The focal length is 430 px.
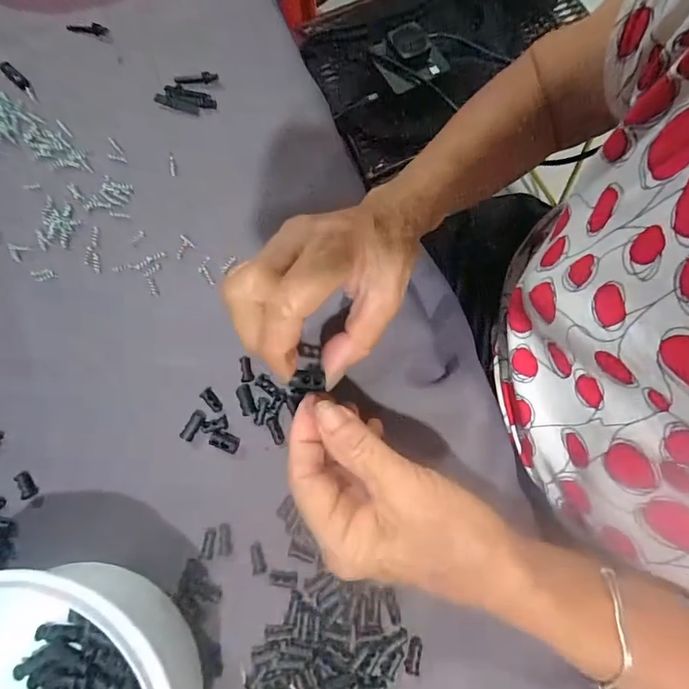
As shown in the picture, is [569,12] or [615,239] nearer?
[615,239]

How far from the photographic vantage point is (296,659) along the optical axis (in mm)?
253

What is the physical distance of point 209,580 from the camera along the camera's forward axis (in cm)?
26.6

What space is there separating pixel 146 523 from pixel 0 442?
111 mm

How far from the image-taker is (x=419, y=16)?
1.721 feet

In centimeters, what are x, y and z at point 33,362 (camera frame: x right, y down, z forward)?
(-21.3, 1.3, 29.7)

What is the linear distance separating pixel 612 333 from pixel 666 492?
8.5 cm

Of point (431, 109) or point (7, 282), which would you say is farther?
point (431, 109)

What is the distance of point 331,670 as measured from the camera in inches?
9.91

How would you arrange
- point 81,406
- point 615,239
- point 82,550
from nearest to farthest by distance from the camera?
point 615,239 < point 82,550 < point 81,406

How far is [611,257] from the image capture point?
0.769 feet

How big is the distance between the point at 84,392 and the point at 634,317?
33.8 centimetres

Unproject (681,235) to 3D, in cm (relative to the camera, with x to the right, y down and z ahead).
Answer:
(14.9, -4.8, 19.1)

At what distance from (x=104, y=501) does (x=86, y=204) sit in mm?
211

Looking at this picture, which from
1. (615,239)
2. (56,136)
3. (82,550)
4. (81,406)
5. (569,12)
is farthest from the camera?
(569,12)

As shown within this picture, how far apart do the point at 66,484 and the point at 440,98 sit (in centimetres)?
52.4

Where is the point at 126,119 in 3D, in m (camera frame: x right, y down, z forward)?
(-0.165, -0.171, 0.328)

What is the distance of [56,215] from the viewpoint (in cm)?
31.5

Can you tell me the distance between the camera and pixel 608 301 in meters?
0.233

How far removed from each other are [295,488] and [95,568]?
14.9cm

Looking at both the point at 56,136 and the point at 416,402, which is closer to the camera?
the point at 416,402

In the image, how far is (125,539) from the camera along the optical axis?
27.1 centimetres

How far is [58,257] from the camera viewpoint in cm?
31.0
